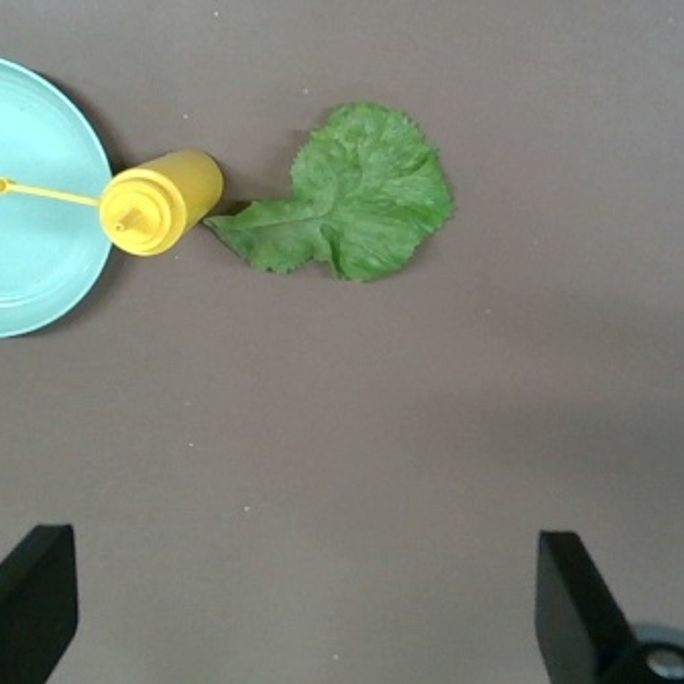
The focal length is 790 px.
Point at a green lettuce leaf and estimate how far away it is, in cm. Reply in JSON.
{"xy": [371, 196], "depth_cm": 55.1}
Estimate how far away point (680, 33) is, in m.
0.537
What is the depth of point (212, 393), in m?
0.595
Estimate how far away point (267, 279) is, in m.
0.577
